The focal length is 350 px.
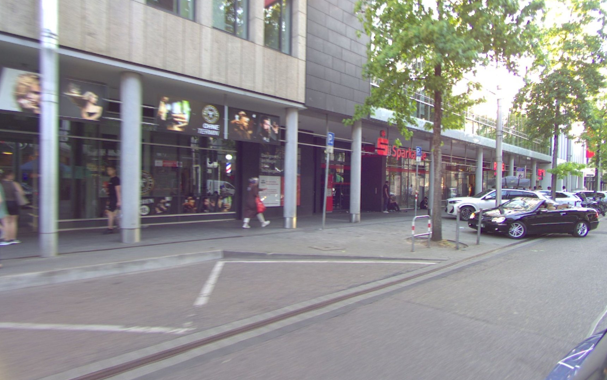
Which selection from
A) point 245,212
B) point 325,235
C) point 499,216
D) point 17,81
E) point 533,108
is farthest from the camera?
point 533,108

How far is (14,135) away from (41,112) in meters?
3.60

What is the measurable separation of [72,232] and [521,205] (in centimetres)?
1529

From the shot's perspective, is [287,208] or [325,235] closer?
[325,235]

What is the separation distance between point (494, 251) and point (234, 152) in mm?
9320

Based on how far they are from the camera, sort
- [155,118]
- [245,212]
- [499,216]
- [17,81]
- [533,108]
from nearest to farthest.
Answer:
[17,81] → [155,118] → [245,212] → [499,216] → [533,108]

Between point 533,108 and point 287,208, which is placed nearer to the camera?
point 287,208

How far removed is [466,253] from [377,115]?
705 cm

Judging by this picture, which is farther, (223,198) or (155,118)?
(223,198)

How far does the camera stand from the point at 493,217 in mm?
12183

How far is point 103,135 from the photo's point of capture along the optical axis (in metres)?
12.2

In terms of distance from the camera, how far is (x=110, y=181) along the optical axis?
365 inches

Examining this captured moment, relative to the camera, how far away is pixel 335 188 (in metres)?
22.7

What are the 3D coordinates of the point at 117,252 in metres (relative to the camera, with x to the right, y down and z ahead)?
(-3.67, 1.17, 6.75)

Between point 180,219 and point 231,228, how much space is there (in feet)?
8.43

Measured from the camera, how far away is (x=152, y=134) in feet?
47.5

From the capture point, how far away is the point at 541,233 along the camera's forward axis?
13204mm

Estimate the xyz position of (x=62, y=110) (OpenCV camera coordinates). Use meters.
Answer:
(-5.02, -1.60, 7.08)

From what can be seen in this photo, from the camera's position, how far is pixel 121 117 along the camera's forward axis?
785 centimetres

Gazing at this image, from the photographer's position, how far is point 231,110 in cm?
991

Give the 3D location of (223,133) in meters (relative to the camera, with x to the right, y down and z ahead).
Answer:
(-2.26, -1.52, 9.71)

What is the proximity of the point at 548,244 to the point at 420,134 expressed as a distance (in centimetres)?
927

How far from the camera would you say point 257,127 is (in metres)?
10.5
